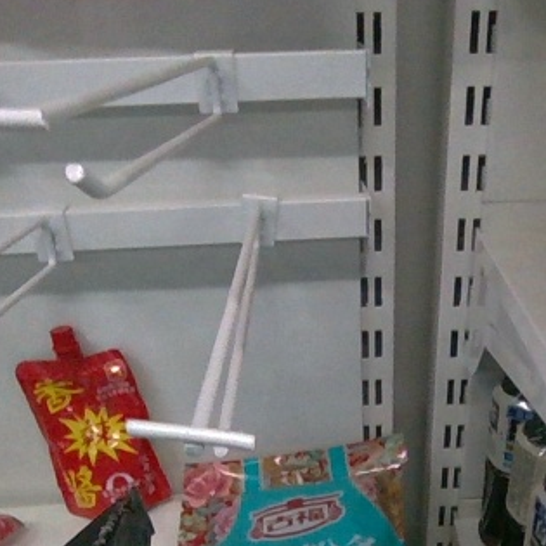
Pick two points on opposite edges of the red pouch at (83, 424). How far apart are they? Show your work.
Real span ≈ 8.5 cm
Edges: (46, 439), (143, 402)
Apparent span = √((143 - 46)² + (439 - 402)²) = 104 px
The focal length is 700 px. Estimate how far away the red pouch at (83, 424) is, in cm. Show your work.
Depth = focal length · real span / apparent span = 700 · 8.5 / 104 = 57.2 cm
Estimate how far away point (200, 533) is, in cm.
57.6
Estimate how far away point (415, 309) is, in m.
0.606
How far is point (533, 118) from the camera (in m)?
0.514
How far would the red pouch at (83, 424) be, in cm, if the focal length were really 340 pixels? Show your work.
Depth = focal length · real span / apparent span = 340 · 8.5 / 104 = 27.8 cm
